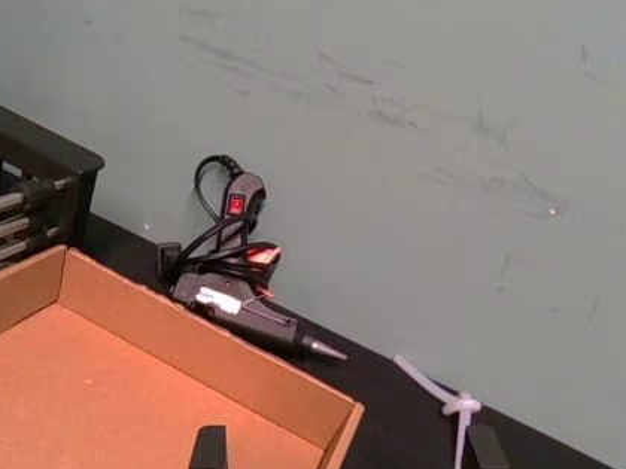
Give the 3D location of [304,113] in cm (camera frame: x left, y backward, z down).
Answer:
(0.5, -39.8, -8.0)

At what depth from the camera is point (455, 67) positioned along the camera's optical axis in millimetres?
356

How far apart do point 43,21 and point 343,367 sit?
1.099 ft

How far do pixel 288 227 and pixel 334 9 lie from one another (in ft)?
0.489

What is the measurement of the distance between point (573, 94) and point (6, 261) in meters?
0.332

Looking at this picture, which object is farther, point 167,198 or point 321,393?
point 167,198

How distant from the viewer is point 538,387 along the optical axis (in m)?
0.401

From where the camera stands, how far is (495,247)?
0.381 m

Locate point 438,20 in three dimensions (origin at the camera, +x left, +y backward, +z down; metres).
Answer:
(-0.074, -0.351, -0.126)

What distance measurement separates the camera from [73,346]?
33.6cm

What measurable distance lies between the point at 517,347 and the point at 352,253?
13.2cm

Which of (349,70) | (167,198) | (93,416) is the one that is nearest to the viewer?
(93,416)

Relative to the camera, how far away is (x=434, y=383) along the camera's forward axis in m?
0.425

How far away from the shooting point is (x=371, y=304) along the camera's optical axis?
0.425 meters

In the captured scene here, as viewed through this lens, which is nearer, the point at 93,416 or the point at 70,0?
the point at 93,416

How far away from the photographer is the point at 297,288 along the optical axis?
44.2 centimetres

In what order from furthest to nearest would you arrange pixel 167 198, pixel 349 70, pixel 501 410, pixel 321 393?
pixel 167 198, pixel 501 410, pixel 349 70, pixel 321 393

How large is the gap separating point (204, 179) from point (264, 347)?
133 mm

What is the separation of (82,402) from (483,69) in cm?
29.2

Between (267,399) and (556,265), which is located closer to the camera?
(267,399)

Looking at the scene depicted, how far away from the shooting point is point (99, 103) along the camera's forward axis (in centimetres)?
44.9

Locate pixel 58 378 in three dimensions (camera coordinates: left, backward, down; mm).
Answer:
(136, -311, 77)

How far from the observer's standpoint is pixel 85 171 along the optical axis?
0.342 meters
